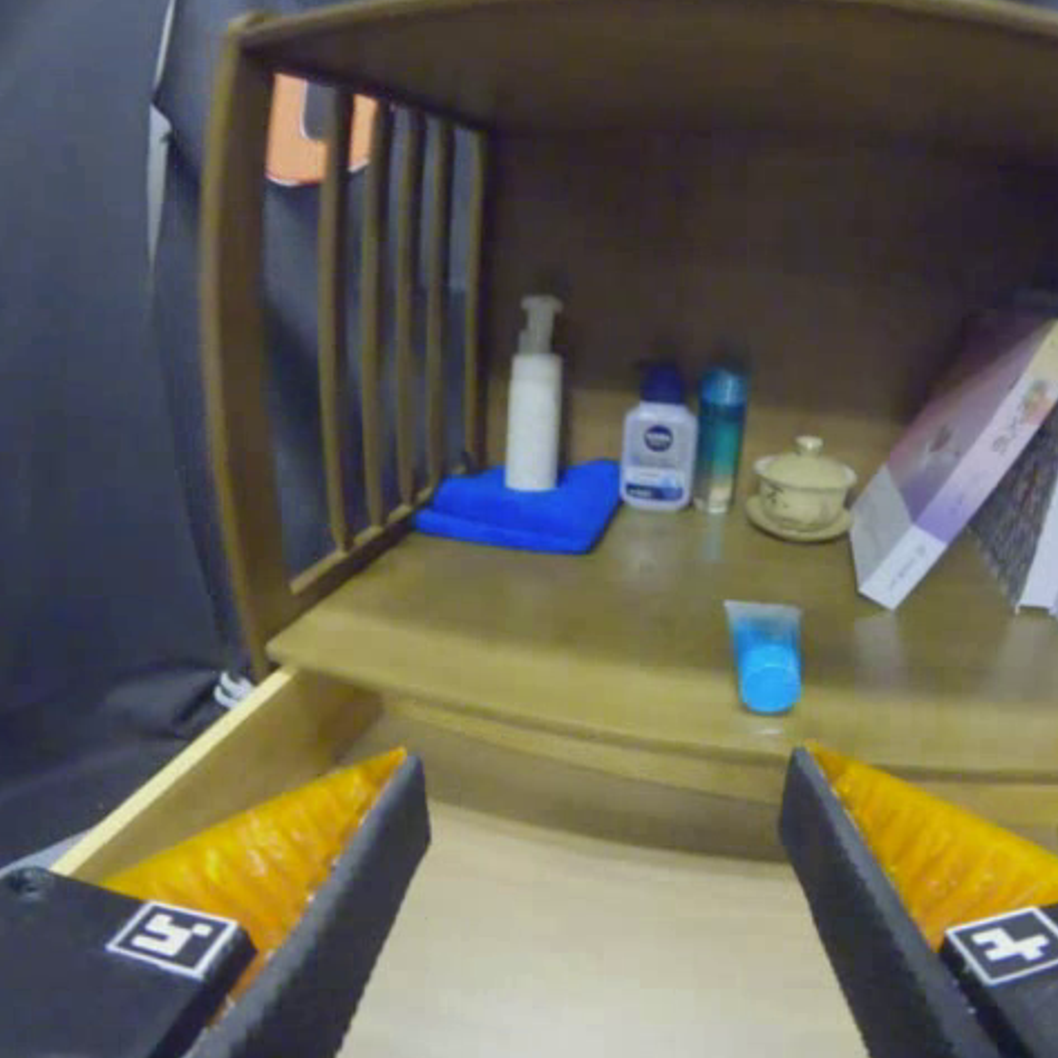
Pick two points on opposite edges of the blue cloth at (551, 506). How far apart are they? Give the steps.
Real size ≈ 14.9 cm
Opposite edges: (428, 506), (618, 506)
Apparent size = 618 - 428 = 190 px
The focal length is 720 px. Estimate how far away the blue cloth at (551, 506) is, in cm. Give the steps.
Depth = focal length · real size / apparent size = 720 · 14.9 / 190 = 56.5 cm
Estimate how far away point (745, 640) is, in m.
0.38
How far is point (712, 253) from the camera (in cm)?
56.2
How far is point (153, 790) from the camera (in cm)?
26.6
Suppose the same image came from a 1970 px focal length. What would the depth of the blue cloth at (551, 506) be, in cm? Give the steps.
Depth = focal length · real size / apparent size = 1970 · 14.9 / 190 = 154.5 cm
